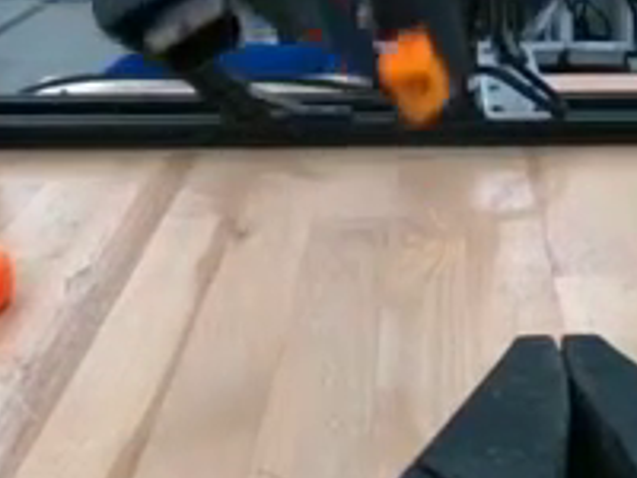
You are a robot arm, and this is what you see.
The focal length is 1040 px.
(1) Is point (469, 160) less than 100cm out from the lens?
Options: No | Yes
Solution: Yes
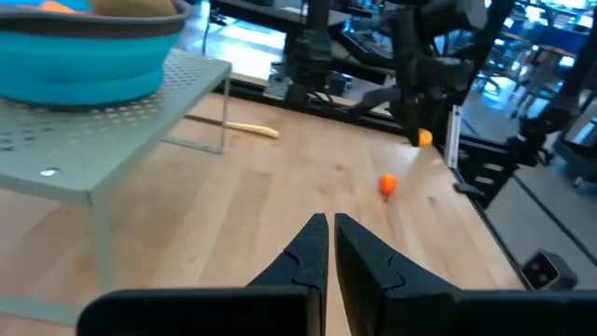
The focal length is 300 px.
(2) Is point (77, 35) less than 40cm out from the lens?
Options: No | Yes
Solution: Yes
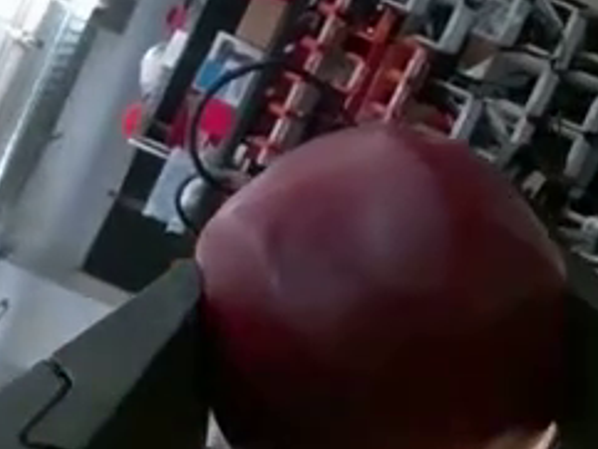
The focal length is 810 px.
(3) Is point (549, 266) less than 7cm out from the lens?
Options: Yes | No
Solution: No
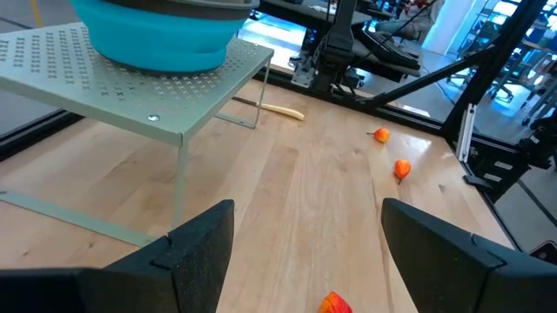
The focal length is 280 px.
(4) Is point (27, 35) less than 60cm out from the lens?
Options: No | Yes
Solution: Yes
